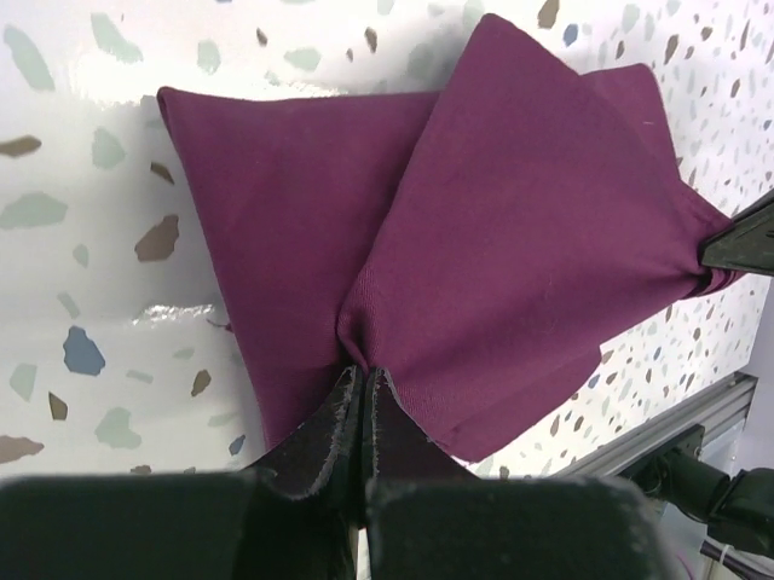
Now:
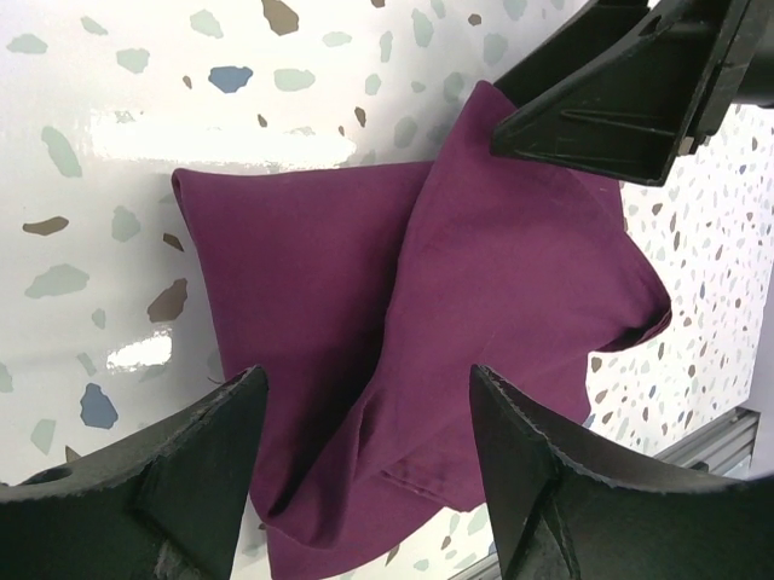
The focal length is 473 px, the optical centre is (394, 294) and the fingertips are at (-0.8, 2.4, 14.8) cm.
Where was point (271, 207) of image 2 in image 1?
[270, 135]
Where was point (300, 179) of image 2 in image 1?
[303, 105]
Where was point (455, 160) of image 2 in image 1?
[467, 85]
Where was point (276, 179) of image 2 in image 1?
[275, 104]
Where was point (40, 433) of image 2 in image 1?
[20, 378]
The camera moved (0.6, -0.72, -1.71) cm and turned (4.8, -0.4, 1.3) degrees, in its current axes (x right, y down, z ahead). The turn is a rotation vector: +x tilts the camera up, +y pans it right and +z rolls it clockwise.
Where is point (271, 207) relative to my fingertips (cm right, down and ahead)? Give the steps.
In image 1: (270, 135)
Lens distortion: small
Without the rotation = (270, 135) rotated by (-4.8, 0.4, -1.3) degrees = (273, 181)
Parallax in y = 181 - 207 = -26 px
Pixels from centre = 181 - 294 = -113 px
Depth = (focal length * move down - pixels from centre * move ahead) / parallax = (473 * (-0.72) - (-113) * (-1.71)) / (-26) = (-340.56 - 193.23) / (-26) = -533.79 / (-26) = 20.5 cm
Right of the camera = (x - centre x) * depth / focal length = (271 - 394) * 20.5 / 473 = -5.3 cm
Down from the camera = (y - centre y) * depth / focal length = (207 - 294) * 20.5 / 473 = -3.8 cm
From the fingertips = (right, down, depth) - fingertips = (-5.3, -3.8, 20.5) - (-0.8, 2.4, 14.8) = (-4.5, -6.2, 5.7) cm
Between the fingers? no
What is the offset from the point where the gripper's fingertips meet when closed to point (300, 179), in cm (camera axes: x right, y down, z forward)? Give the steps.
In image 1: (303, 105)
Lens distortion: small
Without the rotation = (303, 105) rotated by (-4.8, 0.4, -1.3) degrees = (305, 152)
Parallax in y = 152 - 179 = -27 px
Pixels from centre = 152 - 294 = -142 px
Depth = (focal length * move down - pixels from centre * move ahead) / parallax = (473 * (-0.72) - (-142) * (-1.71)) / (-27) = (-340.56 - 242.82) / (-27) = -583.38 / (-27) = 21.6 cm
Right of the camera = (x - centre x) * depth / focal length = (300 - 394) * 21.6 / 473 = -4.3 cm
Down from the camera = (y - centre y) * depth / focal length = (179 - 294) * 21.6 / 473 = -5.3 cm
From the fingertips = (right, down, depth) - fingertips = (-4.3, -5.3, 21.6) - (-0.8, 2.4, 14.8) = (-3.5, -7.7, 6.8) cm
Between the fingers? no
